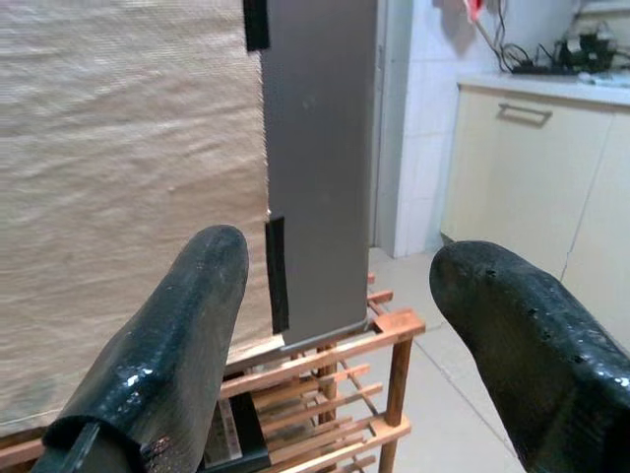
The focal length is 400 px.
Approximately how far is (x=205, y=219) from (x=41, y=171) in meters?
0.105

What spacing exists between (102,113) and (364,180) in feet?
0.660

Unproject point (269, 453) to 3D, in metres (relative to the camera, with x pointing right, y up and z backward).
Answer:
(-0.057, -0.275, -0.487)

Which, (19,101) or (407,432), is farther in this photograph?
(407,432)

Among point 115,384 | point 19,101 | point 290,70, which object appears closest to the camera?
point 115,384

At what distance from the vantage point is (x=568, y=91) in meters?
1.016

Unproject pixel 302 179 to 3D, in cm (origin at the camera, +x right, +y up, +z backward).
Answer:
(-1.0, 4.0, -31.5)

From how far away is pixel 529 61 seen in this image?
52.23 inches

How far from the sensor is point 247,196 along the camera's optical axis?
0.988ft

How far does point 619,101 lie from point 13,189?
3.719 feet

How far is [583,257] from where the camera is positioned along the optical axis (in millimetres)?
1057

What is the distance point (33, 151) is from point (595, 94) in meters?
1.140

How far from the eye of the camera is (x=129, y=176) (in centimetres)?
26.5

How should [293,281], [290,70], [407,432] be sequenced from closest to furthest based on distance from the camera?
[290,70] → [293,281] → [407,432]

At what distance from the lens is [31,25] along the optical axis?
21.6 centimetres

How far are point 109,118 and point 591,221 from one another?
1.143 m

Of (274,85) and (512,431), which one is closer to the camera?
(512,431)

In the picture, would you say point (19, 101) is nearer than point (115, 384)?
No

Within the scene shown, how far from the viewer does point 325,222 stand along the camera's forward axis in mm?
341

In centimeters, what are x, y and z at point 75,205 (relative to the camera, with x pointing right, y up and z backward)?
(-15.9, 1.7, -26.1)

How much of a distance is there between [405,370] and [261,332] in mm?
233

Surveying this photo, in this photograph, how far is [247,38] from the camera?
0.258m

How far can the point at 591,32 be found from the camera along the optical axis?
4.113ft
